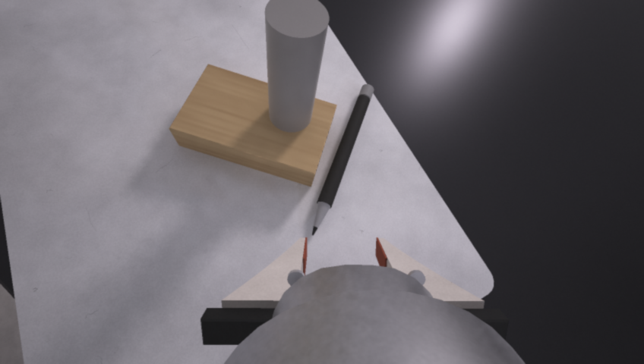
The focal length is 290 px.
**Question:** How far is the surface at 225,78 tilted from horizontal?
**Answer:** ~0 degrees

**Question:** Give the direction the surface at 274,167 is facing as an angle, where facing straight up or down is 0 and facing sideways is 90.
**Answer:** ~90 degrees

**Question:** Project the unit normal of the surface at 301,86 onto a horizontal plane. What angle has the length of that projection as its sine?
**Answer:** ~90 degrees

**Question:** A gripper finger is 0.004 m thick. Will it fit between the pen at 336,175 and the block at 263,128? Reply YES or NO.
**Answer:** YES

